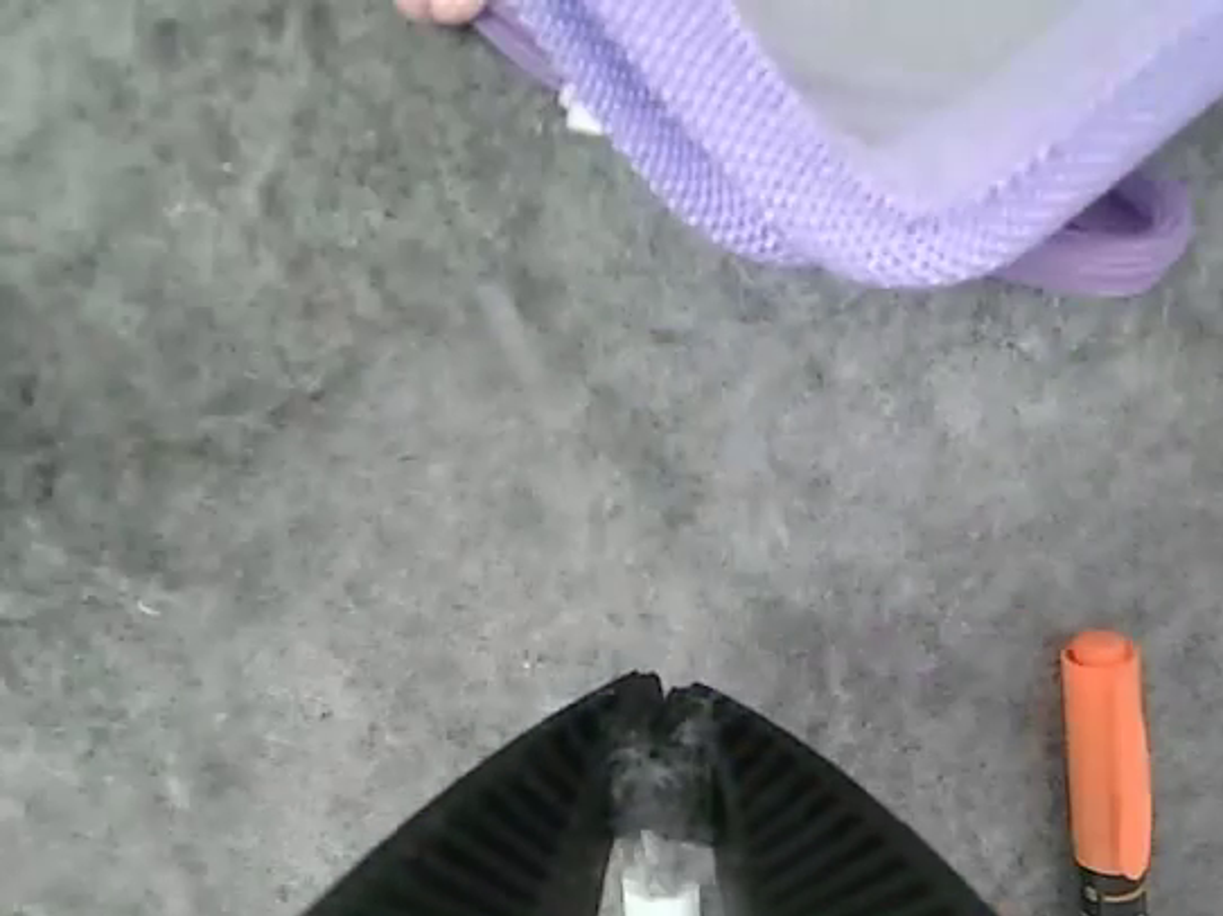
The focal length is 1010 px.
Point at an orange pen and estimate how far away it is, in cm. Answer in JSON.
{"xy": [1111, 795], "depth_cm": 16.9}
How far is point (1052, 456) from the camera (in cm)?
16.4
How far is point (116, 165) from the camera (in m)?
0.13
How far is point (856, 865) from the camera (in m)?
0.10
